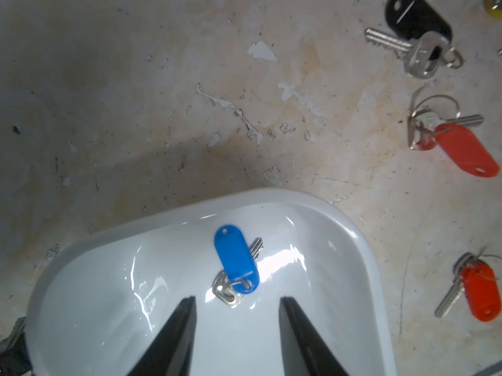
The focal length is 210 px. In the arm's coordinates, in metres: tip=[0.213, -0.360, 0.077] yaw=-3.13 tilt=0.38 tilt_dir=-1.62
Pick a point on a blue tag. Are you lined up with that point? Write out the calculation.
Blue tag: pixel (237, 260)
Where the gripper would land: (242, 254)
Offset right in the picture ≈ -0.004 m
Offset up in the picture ≈ -0.004 m
Picture right, in the arm's axes = (cos(yaw), sin(yaw)) = (cos(-3.13), sin(-3.13)) = (-1.000, -0.012)
Picture up, in the arm's axes = (-sin(yaw), cos(yaw)) = (0.012, -1.000)
Move = offset right × picture right + offset up × picture up = -0.004 × (-1.000, -0.012) + (-0.004) × (0.012, -1.000) = (0.004, 0.004) m
New position = tip + move = (0.213, -0.360) + (0.004, 0.004) = (0.217, -0.356) m
Distance to move = √(0.004² + 0.004²) = 0.006 m
Lined up (within 0.02 m)? 0.006 < 0.02, so yes
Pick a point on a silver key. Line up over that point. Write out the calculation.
Silver key: pixel (222, 290)
Where the gripper would land: (242, 254)
Offset right in the picture ≈ -0.015 m
Offset up in the picture ≈ -0.029 m
Picture right, in the arm's axes = (cos(yaw), sin(yaw)) = (cos(-3.13), sin(-3.13)) = (-1.000, -0.012)
Picture up, in the arm's axes = (-sin(yaw), cos(yaw)) = (0.012, -1.000)
Move = offset right × picture right + offset up × picture up = -0.015 × (-1.000, -0.012) + (-0.029) × (0.012, -1.000) = (0.015, 0.029) m
New position = tip + move = (0.213, -0.360) + (0.015, 0.029) = (0.228, -0.331) m
Distance to move = √(0.015² + 0.029²) = 0.033 m
Lined up to begin with (within 0.02 m)? 0.033 ≥ 0.02, so no
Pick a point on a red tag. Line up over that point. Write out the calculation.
Red tag: pixel (459, 141)
Where the gripper would land: (242, 254)
Offset right in the picture ≈ 0.155 m
Offset up in the picture ≈ 0.074 m
Picture right, in the arm's axes = (cos(yaw), sin(yaw)) = (cos(-3.13), sin(-3.13)) = (-1.000, -0.012)
Picture up, in the arm's axes = (-sin(yaw), cos(yaw)) = (0.012, -1.000)
Move = offset right × picture right + offset up × picture up = 0.155 × (-1.000, -0.012) + 0.074 × (0.012, -1.000) = (-0.154, -0.076) m
New position = tip + move = (0.213, -0.360) + (-0.154, -0.076) = (0.059, -0.436) m
Distance to move = √((-0.154)² + (-0.076)²) = 0.172 m
Lined up to begin with (within 0.02 m)? 0.172 ≥ 0.02, so no
